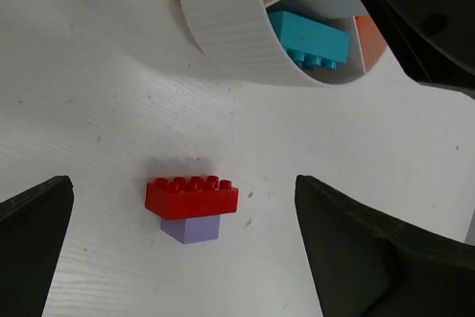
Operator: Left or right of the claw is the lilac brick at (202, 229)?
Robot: Right
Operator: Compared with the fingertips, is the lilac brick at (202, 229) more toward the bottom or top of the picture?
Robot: Bottom
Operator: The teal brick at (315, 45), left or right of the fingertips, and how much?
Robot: 3.1 inches to the right
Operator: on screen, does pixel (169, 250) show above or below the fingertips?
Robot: Below
